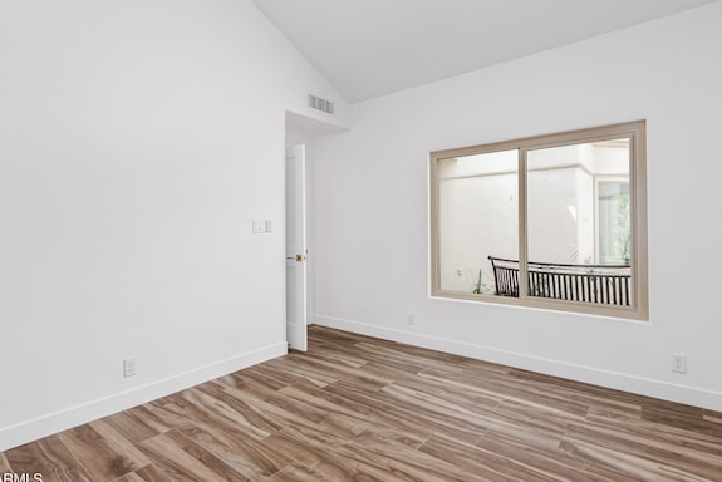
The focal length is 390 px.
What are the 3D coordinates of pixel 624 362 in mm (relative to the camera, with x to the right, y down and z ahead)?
(1951, 896, 2957)

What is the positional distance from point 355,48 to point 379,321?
2858 millimetres

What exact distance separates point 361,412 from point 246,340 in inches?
53.7

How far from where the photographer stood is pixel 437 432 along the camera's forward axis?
238 centimetres

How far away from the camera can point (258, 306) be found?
3616 mm

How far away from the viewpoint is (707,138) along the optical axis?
2.64 meters

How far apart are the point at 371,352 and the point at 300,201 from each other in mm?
1645

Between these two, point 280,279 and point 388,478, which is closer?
point 388,478

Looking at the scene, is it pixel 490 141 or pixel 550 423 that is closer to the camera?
pixel 550 423

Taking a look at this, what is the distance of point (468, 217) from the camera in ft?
13.4

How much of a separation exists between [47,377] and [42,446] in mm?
371

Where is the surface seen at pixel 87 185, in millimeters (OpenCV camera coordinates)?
(-1744, -356, 2491)

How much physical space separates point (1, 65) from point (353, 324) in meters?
3.71

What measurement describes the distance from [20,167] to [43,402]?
1.37 m

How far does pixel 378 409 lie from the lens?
2.68m

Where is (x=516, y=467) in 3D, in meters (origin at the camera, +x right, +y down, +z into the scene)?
(0.79, 1.15, 2.03)

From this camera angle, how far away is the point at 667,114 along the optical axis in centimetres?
278

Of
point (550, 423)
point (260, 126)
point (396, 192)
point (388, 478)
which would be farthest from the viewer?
point (396, 192)

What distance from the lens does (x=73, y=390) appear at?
8.00ft

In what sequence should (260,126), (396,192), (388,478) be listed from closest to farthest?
(388,478) < (260,126) < (396,192)

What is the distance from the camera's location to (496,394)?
9.52 feet

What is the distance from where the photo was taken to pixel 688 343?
8.95 feet

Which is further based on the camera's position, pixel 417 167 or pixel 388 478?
pixel 417 167
